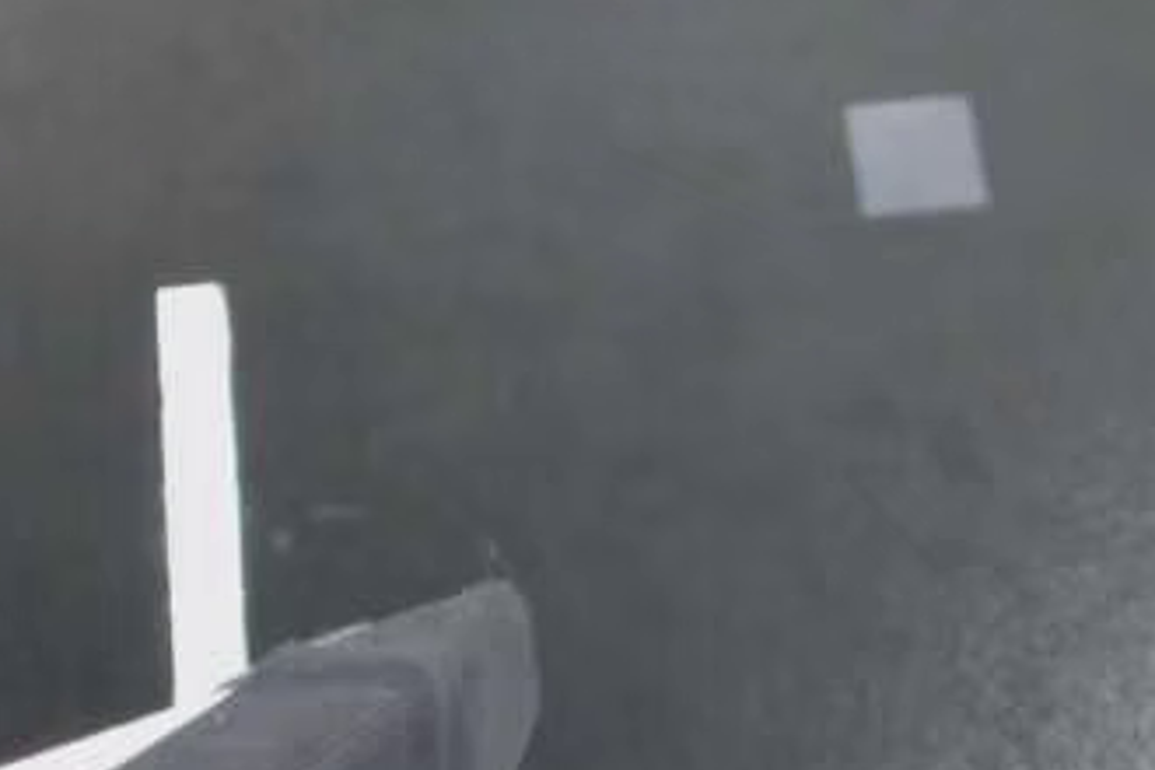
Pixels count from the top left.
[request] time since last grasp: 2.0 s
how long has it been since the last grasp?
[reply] it's been 2.0 s since the last grasp.
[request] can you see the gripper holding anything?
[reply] no, i can't see anything held in the part of the gripper that's in view.
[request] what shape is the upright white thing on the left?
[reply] it's long, thin and straight, like a narrow rectangle.
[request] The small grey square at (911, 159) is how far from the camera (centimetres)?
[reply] 32.6
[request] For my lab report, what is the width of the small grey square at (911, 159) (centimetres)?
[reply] 2.0
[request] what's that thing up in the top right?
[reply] a pale grey square
